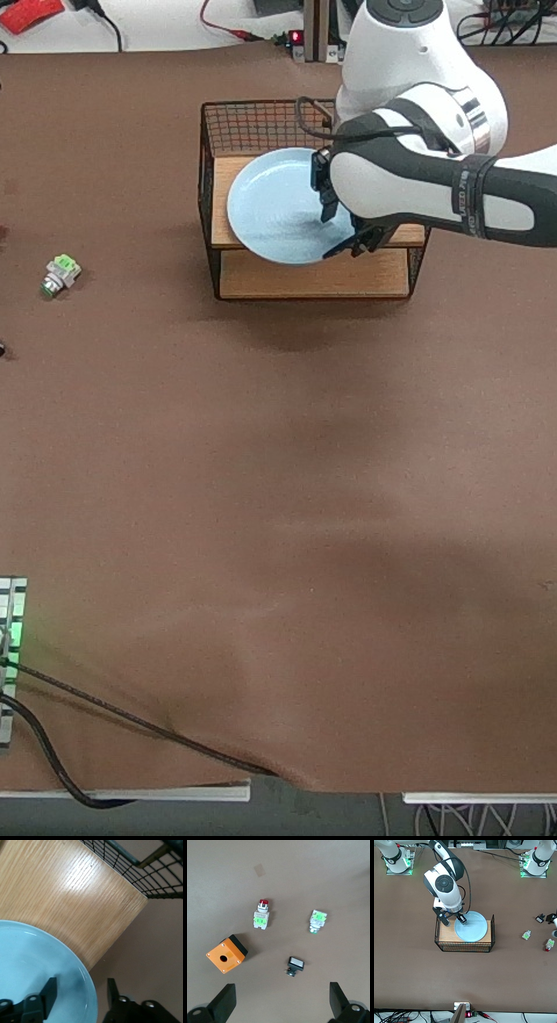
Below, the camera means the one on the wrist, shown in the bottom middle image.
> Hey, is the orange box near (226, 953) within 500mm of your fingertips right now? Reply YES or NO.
YES
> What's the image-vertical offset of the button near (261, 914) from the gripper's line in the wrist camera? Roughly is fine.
Up: 69mm
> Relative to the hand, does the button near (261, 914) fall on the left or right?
Left
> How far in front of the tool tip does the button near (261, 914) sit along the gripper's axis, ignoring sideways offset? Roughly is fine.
Roughly 282mm
